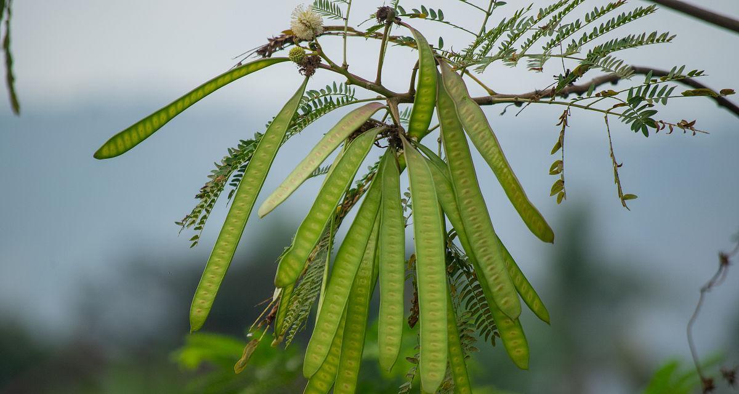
A gripper closing on the thin twig seen at (382, 52) needs an opening of about 0.3 cm.
The maximum extent of the flat bean pod seen at (241, 212) is roughly 15.6 cm.
Judging from the image, the thin twig seen at (382, 52) is about 3.9 cm long.
The real-world distance between the flat bean pod seen at (241, 212) and the thin twig seen at (382, 52) is approximately 13.2 cm.
